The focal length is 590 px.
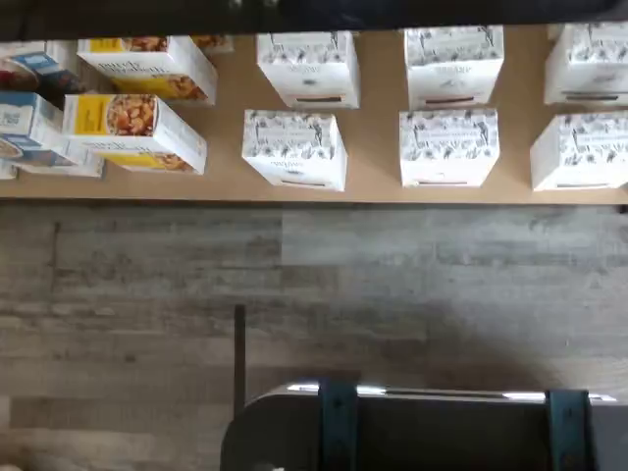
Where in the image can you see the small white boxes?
[293, 148]

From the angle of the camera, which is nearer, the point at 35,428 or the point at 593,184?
the point at 593,184

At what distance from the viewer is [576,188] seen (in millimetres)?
878

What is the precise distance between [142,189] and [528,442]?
2.323ft

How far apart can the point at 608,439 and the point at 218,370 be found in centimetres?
63.0

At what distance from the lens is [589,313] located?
3.082 feet

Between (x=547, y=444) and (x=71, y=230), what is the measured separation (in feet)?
2.854

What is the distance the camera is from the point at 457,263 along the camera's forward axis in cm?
97.8

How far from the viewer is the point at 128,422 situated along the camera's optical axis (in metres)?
1.035

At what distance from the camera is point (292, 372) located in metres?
1.001

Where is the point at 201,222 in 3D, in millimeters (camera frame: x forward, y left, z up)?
(1053, 215, 43)

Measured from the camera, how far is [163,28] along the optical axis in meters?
0.368

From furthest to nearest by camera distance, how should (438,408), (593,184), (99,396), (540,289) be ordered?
1. (99,396)
2. (540,289)
3. (593,184)
4. (438,408)

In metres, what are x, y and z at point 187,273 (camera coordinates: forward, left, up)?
(1.046, 0.238, -0.048)

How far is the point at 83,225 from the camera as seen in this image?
1.086 m

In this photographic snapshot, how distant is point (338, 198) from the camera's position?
953mm

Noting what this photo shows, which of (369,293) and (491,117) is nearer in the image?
(491,117)

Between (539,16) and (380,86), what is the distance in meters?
0.644
